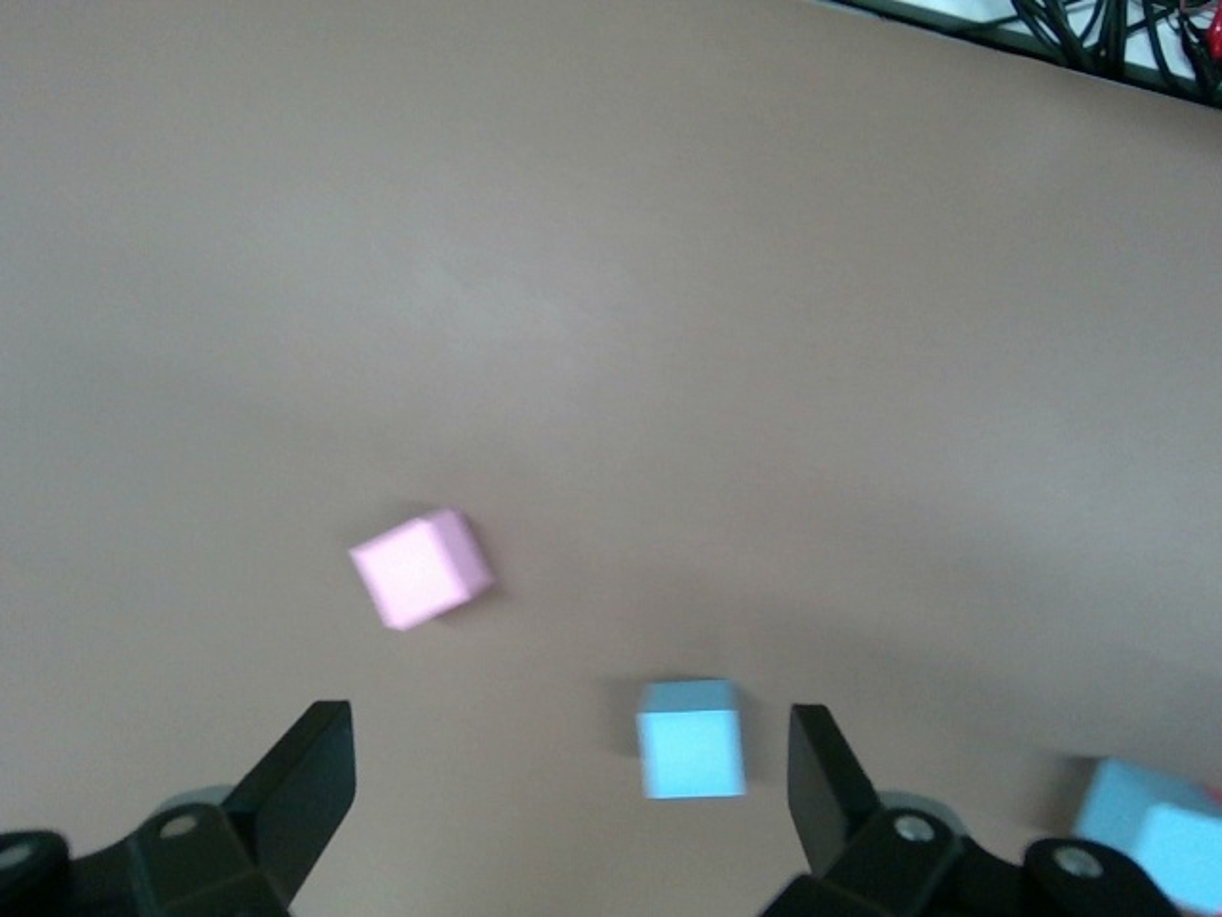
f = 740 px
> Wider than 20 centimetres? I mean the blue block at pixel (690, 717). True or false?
False
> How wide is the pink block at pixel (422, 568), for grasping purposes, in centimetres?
8.3
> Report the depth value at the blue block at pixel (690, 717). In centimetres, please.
50.0
